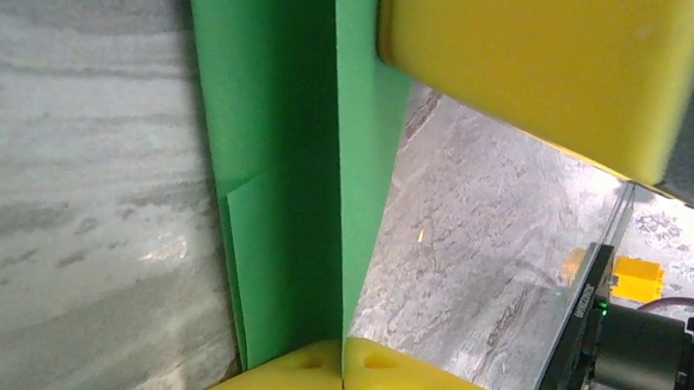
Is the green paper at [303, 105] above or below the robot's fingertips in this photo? above
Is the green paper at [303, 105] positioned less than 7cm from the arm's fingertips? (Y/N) Y
